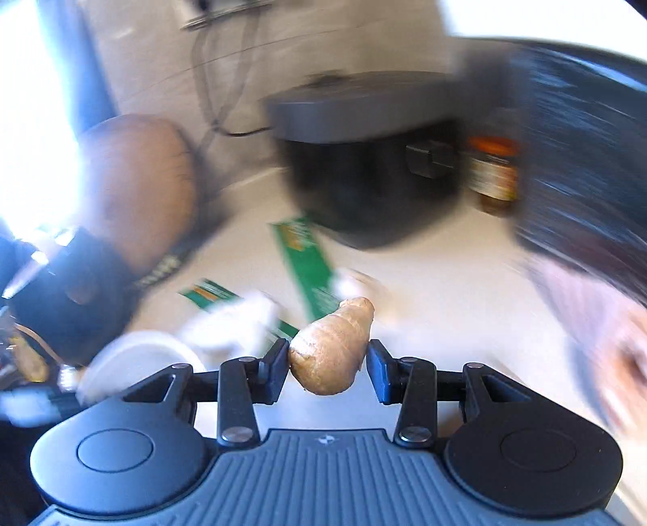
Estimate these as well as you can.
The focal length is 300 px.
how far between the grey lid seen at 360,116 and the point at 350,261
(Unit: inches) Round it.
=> 8
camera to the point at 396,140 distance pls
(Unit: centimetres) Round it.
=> 31
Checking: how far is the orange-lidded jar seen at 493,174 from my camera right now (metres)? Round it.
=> 0.38
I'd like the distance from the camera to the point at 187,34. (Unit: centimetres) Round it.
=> 41
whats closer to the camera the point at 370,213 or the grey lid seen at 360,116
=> grey lid seen at 360,116
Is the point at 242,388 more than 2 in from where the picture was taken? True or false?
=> true
